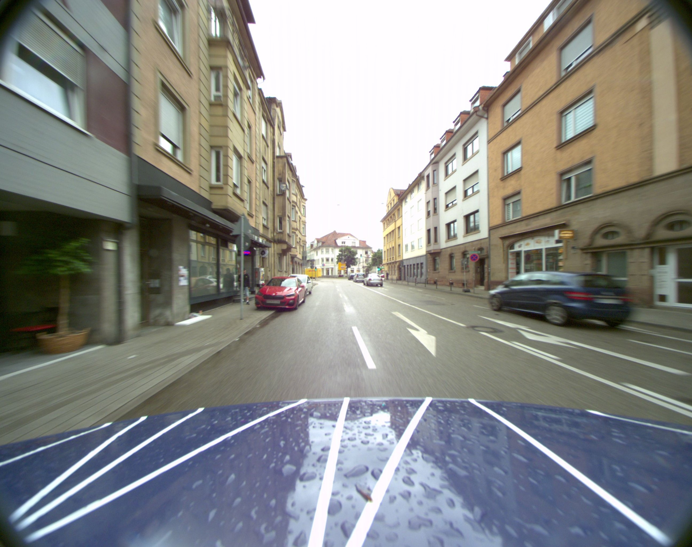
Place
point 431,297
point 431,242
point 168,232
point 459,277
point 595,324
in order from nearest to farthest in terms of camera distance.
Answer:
point 595,324, point 168,232, point 431,297, point 459,277, point 431,242

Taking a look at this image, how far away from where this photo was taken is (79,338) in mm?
4942

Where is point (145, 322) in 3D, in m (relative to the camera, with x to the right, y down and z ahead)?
(-5.83, 1.34, 7.03)

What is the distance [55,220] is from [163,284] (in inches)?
117

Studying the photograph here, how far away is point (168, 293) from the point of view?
7.09m

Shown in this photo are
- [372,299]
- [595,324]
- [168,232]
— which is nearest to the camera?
[595,324]

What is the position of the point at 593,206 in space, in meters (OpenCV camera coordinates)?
(11.35, -3.21, 11.20)

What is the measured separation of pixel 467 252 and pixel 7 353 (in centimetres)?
2507

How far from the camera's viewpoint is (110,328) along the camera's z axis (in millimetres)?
5283

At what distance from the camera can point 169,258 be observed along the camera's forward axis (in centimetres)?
711

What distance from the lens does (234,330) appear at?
7247 millimetres

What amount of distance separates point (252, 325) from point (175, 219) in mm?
3983

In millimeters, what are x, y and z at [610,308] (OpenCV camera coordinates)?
(6022, 741, 5559)

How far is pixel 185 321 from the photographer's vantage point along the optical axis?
7831mm

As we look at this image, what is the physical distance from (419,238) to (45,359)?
33.7 meters

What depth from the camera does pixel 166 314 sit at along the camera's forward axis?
7.09 meters

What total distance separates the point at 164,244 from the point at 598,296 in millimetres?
11484

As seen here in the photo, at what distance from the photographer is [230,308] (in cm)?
1153

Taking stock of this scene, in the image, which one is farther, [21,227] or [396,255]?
[396,255]

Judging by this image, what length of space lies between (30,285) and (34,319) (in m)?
0.75

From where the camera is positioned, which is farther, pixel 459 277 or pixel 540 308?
pixel 459 277

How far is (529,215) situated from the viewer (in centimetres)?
1483

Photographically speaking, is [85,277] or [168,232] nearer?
[85,277]
